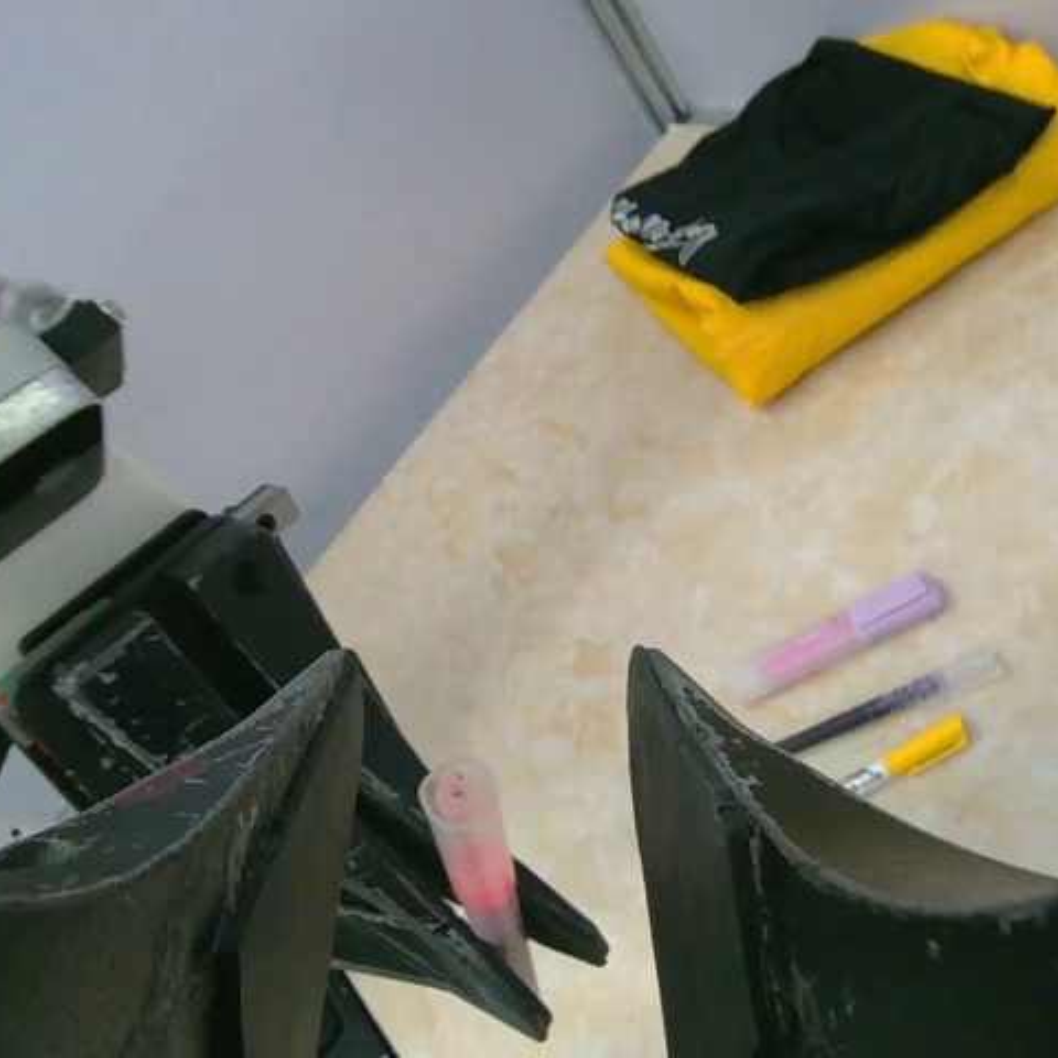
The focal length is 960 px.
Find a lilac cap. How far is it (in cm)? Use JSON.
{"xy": [913, 596], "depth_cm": 48.3}
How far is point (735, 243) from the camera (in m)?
0.59
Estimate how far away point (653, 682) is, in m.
0.12
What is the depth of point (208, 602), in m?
0.20
